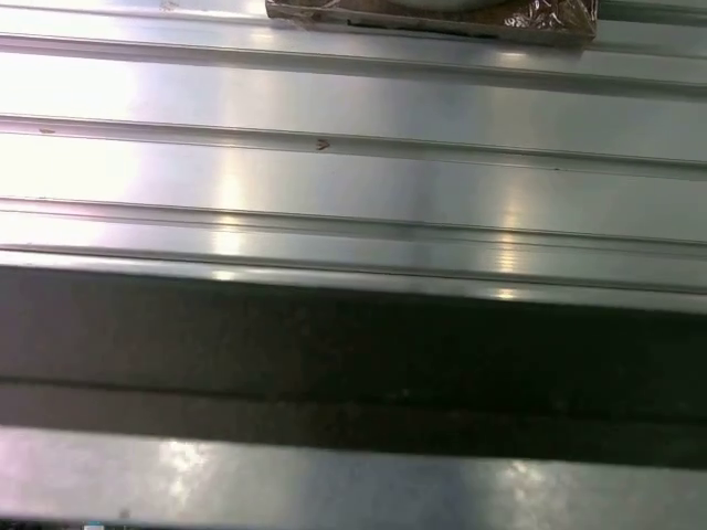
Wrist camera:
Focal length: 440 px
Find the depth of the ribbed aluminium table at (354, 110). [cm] ~21.5 centimetres
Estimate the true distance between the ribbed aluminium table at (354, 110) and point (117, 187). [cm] ~12.1 centimetres
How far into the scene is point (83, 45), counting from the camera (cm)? ~21.1 centimetres
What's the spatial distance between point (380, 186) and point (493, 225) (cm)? ~5.8 centimetres
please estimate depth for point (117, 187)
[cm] ~21.2 centimetres
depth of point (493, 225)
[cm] ~21.3 centimetres
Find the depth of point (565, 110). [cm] ~21.6 centimetres
